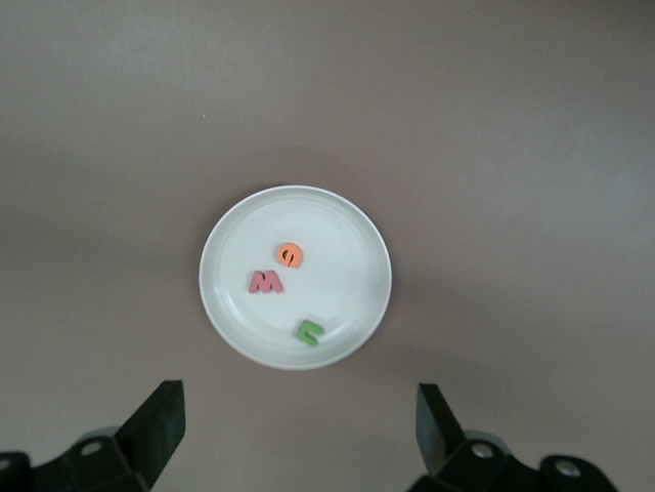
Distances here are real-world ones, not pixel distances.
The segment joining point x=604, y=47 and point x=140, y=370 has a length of 606 mm.
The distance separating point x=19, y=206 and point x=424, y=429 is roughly 464 mm.
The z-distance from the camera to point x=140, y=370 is 457 mm.
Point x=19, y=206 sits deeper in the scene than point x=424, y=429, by 276 mm.
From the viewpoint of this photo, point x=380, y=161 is 412 mm away.
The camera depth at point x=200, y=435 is 477 mm.
